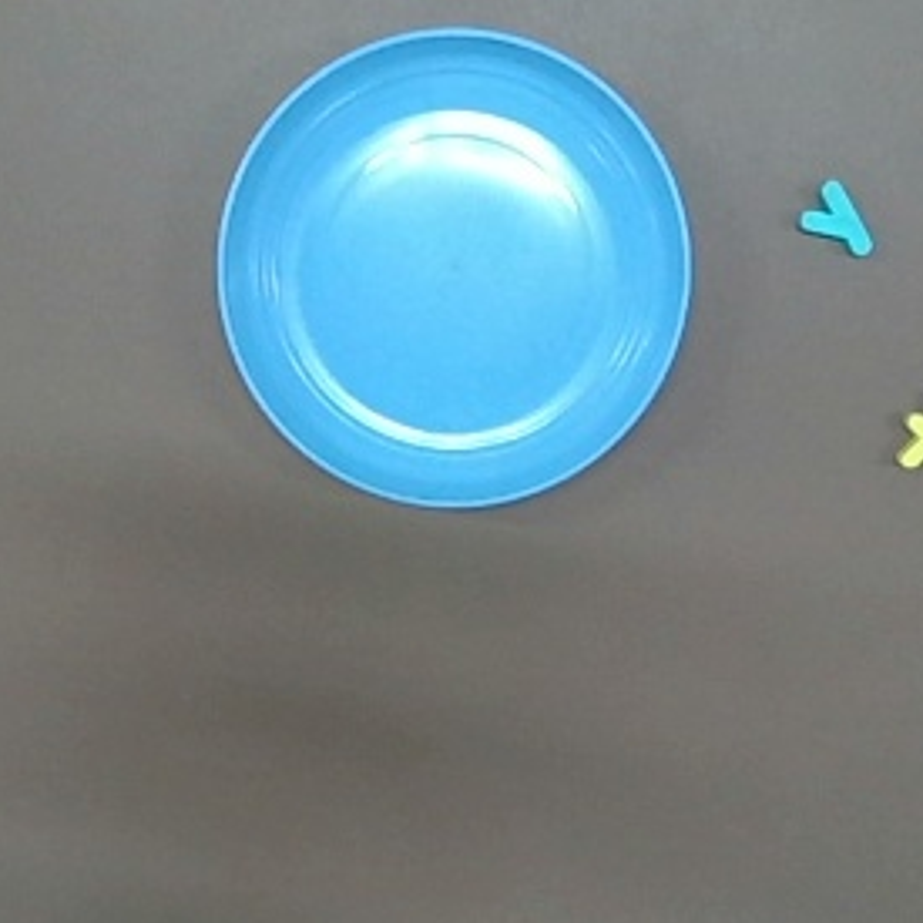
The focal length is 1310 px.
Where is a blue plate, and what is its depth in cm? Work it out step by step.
Location: (458, 253)
Edges: (454, 31), (454, 505)
Apparent span = 505 - 31 = 474 px
True span: about 19.7 cm
Distance = focal length * true span / apparent span = 1310 * 19.7 / 474 = 54.4 cm
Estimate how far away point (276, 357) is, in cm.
56.3
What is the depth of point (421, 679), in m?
0.606
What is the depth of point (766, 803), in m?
0.611
